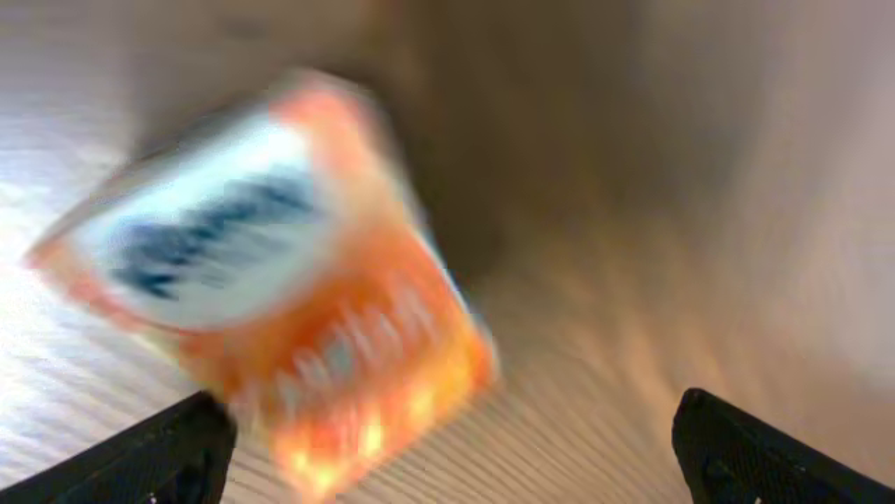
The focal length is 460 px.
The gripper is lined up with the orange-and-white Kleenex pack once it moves 3.3 centimetres left and 3.9 centimetres up.
